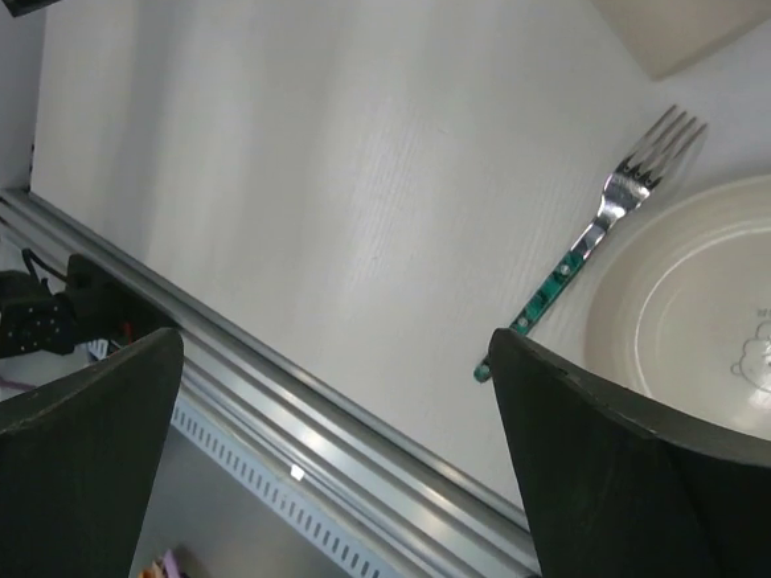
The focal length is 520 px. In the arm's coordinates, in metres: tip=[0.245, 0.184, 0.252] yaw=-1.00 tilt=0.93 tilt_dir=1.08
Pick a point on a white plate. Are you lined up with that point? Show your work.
White plate: at (679, 327)
Going straight down, the gripper lands at: (531, 267)
Gap right in the image ≈ 0.087 m
Gap up in the image ≈ -0.031 m
Image right, in the arm's axes = (cos(yaw), sin(yaw)) = (cos(-1.00), sin(-1.00)) = (0.540, -0.841)
Image up, in the arm's axes = (-sin(yaw), cos(yaw)) = (0.841, 0.540)
Move = gap right × image right + gap up × image up = 0.087 × (0.540, -0.841) + (-0.031) × (0.841, 0.540) = (0.021, -0.090) m
Target = tip + move = (0.245, 0.184) + (0.021, -0.090) = (0.266, 0.094) m
Distance to move = √(0.021² + (-0.090)²) = 0.092 m
Lined up (within 0.02 m)? 0.092 ≥ 0.02, so no
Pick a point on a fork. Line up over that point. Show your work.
Fork: at (675, 131)
Going straight down, the gripper lands at: (531, 267)
Gap right in the image ≈ 0.079 m
Gap up in the image ≈ 0.084 m
Image right, in the arm's axes = (cos(yaw), sin(yaw)) = (cos(-1.00), sin(-1.00)) = (0.540, -0.841)
Image up, in the arm's axes = (-sin(yaw), cos(yaw)) = (0.841, 0.540)
Move = gap right × image right + gap up × image up = 0.079 × (0.540, -0.841) + 0.084 × (0.841, 0.540) = (0.113, -0.021) m
Target = tip + move = (0.245, 0.184) + (0.113, -0.021) = (0.358, 0.163) m
Distance to move = √(0.113² + (-0.021)²) = 0.115 m
Lined up before the move (within 0.02 m)? 0.115 ≥ 0.02, so no
